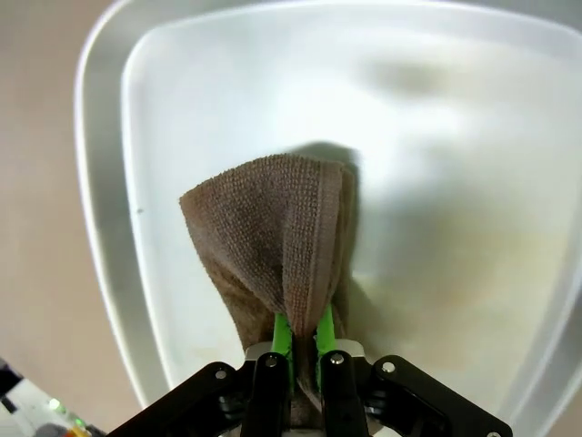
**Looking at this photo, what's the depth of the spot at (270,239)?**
12.8 centimetres

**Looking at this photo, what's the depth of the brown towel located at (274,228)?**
12.8 centimetres

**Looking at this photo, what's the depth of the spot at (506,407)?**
14.7 centimetres

